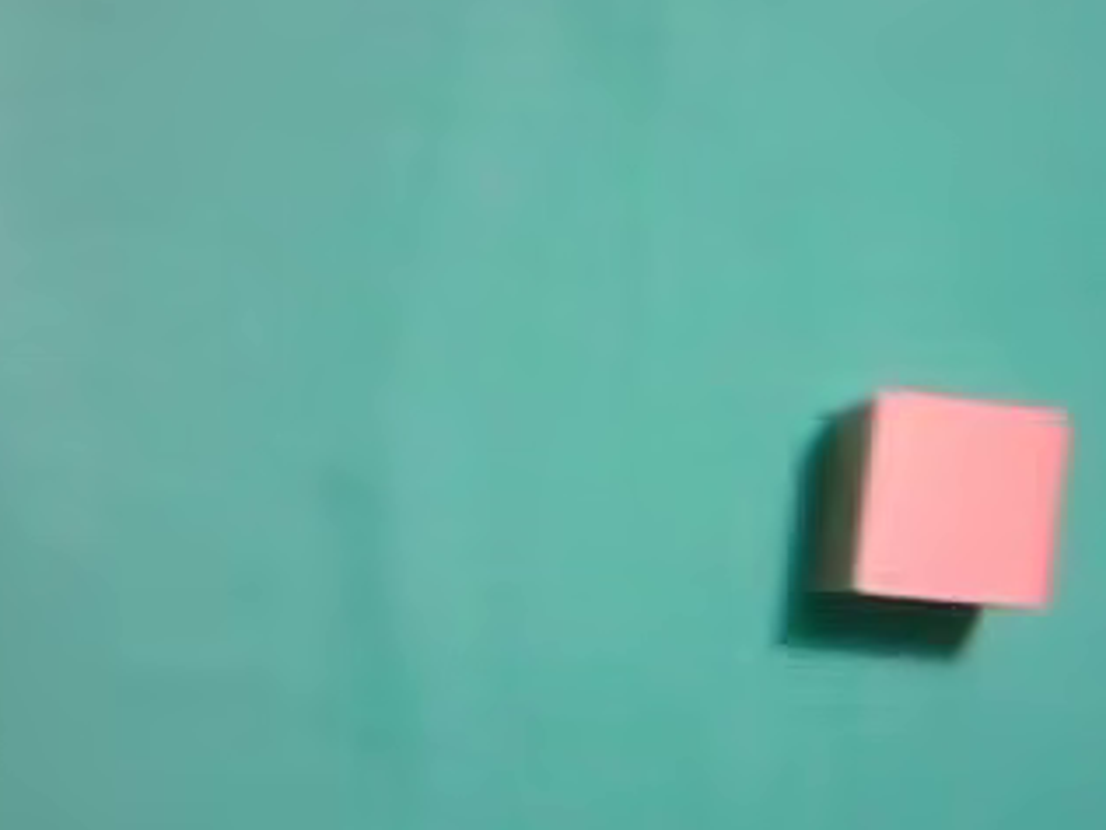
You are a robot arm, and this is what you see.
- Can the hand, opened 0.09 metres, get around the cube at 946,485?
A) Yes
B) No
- A) Yes
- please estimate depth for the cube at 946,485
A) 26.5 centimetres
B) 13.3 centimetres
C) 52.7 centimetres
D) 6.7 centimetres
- A) 26.5 centimetres
